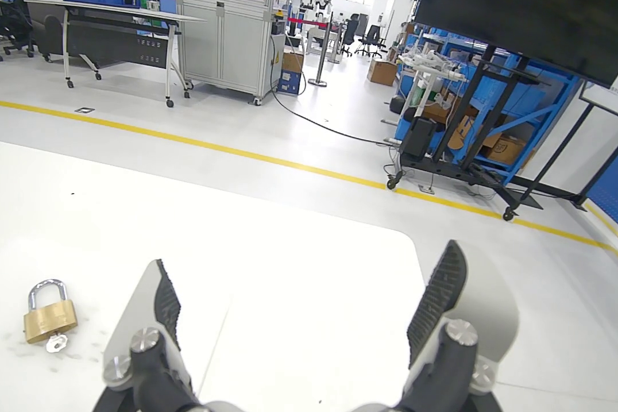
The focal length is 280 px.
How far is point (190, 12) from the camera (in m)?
2.70
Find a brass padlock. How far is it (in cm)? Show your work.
Location: (58, 316)
Edges: (24, 318), (69, 299)
Apparent span = sqrt((69 - 24)^2 + (318 - 299)^2) = 49 px
Physical span: about 4.6 cm
Depth = focal length * physical span / apparent span = 280 * 4.6 / 49 = 26.3 cm
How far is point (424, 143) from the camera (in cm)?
212.0
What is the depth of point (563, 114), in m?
2.15
